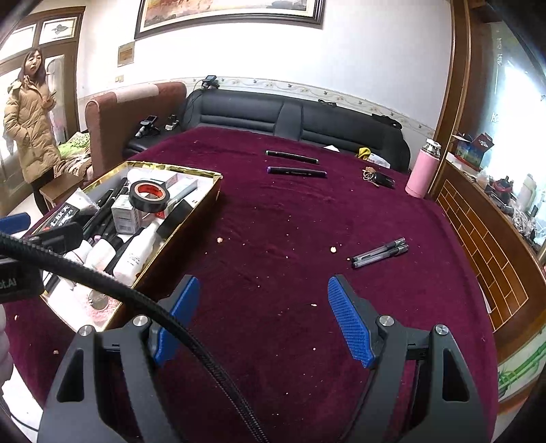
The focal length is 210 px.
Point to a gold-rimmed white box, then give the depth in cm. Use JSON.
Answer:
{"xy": [191, 218], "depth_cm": 26.4}

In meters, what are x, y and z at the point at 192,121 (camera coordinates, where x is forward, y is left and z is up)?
(1.456, 0.558, 0.815)

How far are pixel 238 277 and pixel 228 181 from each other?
0.772ft

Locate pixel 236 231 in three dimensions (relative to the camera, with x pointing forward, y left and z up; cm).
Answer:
(30.2, 3.8, -1.1)

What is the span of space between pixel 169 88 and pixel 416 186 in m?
1.797

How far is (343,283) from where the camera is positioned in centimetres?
9.9

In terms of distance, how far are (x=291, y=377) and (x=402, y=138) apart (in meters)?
1.706

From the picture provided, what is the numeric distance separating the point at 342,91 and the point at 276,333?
173.9 cm

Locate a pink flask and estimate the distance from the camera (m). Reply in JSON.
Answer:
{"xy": [422, 170], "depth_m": 0.449}

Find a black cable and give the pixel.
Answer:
[136, 300]

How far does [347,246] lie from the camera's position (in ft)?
1.004

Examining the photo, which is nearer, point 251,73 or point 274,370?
point 274,370

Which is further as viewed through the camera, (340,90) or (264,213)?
(340,90)

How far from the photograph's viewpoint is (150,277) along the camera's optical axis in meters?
0.190

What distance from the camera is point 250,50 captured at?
127.7 centimetres

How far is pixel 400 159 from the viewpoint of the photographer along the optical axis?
1272mm

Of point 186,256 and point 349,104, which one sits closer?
point 186,256

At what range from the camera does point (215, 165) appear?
0.467 meters

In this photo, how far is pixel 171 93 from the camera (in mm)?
1376

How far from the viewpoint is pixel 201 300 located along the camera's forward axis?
20.9cm
